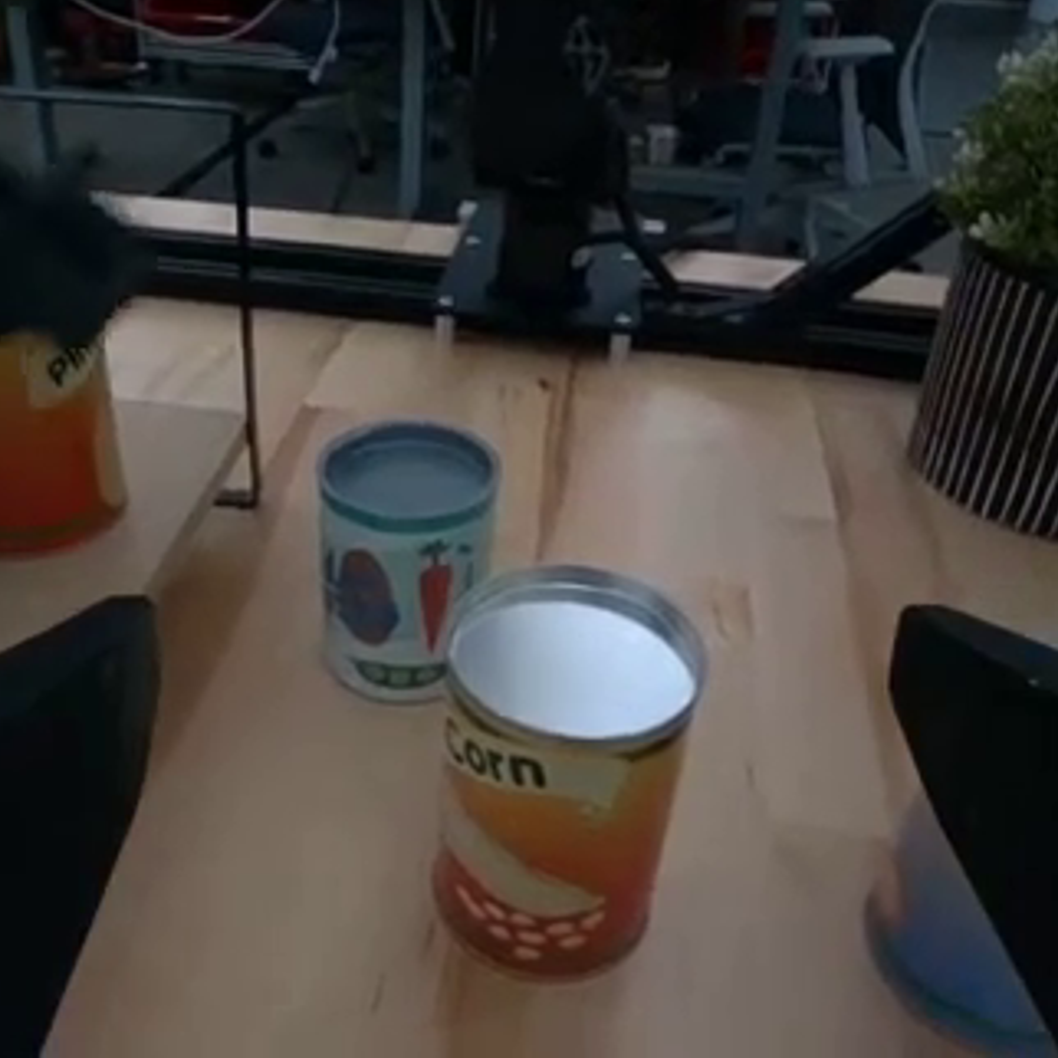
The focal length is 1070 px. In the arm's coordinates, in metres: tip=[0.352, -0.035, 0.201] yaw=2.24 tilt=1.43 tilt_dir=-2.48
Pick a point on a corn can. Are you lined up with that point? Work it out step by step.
Corn can: pixel (563, 763)
Spot straight below the gripper: below the image
Error right in the image ≈ 0.024 m
Error up in the image ≈ 0.111 m
Image right, in the arm's axes = (cos(yaw), sin(yaw)) = (cos(2.24), sin(2.24)) = (-0.620, 0.784)
Image up, in the arm's axes = (-sin(yaw), cos(yaw)) = (-0.784, -0.620)
Move = error right × image right + error up × image up = 0.024 × (-0.620, 0.784) + 0.111 × (-0.784, -0.620) = (-0.102, -0.050) m
Goal = tip + move = (0.352, -0.035) + (-0.102, -0.050) = (0.250, -0.085) m
Distance to move = √((-0.102)² + (-0.050)²) = 0.114 m
Lined up (within 0.02 m)? 0.114 ≥ 0.02, so no
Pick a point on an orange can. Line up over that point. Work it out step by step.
Orange can: pixel (14, 418)
Spot straight below the gripper: below the image
Error right in the image ≈ -0.154 m
Error up in the image ≈ 0.234 m
Image right, in the arm's axes = (cos(yaw), sin(yaw)) = (cos(2.24), sin(2.24)) = (-0.620, 0.784)
Image up, in the arm's axes = (-sin(yaw), cos(yaw)) = (-0.784, -0.620)
Move = error right × image right + error up × image up = -0.154 × (-0.620, 0.784) + 0.234 × (-0.784, -0.620) = (-0.088, -0.266) m
Goal = tip + move = (0.352, -0.035) + (-0.088, -0.266) = (0.264, -0.301) m
Distance to move = √((-0.088)² + (-0.266)²) = 0.280 m
Lined up before the move (within 0.02 m)? 0.280 ≥ 0.02, so no
